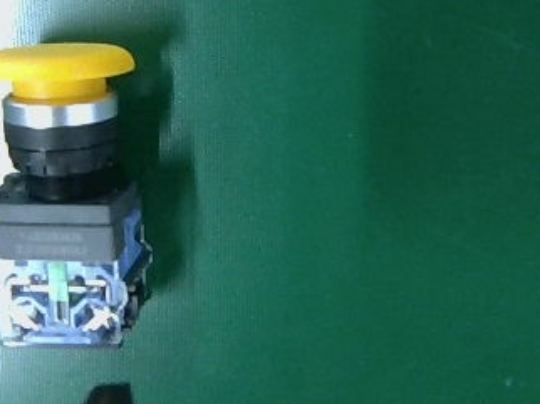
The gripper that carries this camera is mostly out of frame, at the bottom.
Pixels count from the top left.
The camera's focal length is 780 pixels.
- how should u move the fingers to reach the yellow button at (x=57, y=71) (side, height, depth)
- left by 7.4 cm; up by 6.5 cm; forward by 4.0 cm
